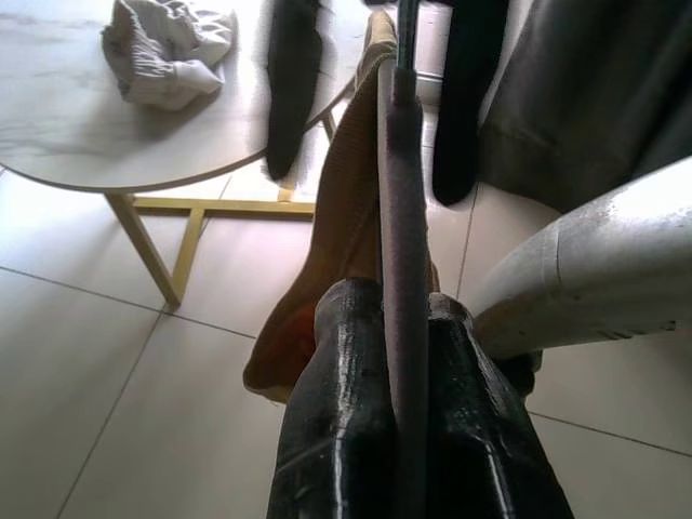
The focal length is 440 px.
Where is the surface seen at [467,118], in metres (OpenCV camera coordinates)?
(0.034, -0.040, 0.123)

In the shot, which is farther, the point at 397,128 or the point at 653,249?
the point at 653,249

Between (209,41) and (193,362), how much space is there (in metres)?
0.56

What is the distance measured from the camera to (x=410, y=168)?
68 millimetres

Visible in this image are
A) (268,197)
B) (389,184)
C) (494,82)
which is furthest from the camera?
(268,197)

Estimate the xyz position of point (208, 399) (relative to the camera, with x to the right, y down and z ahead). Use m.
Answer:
(-0.257, 0.259, 0.790)

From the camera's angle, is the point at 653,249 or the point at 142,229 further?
the point at 142,229

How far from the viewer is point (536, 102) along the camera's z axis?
82.1 centimetres

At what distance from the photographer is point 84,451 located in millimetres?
768

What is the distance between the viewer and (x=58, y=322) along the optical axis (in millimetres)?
839

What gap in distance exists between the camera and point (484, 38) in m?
0.12

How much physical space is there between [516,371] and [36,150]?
0.53 metres

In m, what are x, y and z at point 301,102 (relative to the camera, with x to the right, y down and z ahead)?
(-0.015, -0.051, 0.138)

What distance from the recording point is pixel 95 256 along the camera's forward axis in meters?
0.88

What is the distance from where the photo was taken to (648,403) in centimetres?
79.5

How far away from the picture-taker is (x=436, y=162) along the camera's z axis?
0.13m

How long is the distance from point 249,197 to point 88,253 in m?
0.35

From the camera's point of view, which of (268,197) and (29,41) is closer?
(29,41)

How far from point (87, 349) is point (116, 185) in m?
0.54

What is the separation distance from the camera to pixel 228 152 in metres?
0.44

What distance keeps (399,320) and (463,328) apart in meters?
0.01

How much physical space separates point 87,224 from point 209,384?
0.44 metres

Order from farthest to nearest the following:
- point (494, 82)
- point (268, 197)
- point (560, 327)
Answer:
point (268, 197) → point (560, 327) → point (494, 82)
